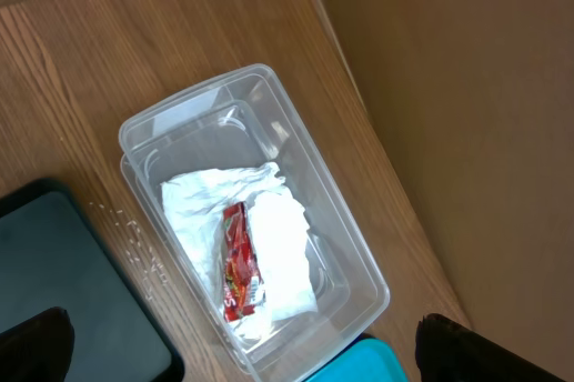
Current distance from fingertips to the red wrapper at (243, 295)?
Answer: 0.323 m
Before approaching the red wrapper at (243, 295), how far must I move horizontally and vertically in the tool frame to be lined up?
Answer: 0.004 m left, then 0.205 m down
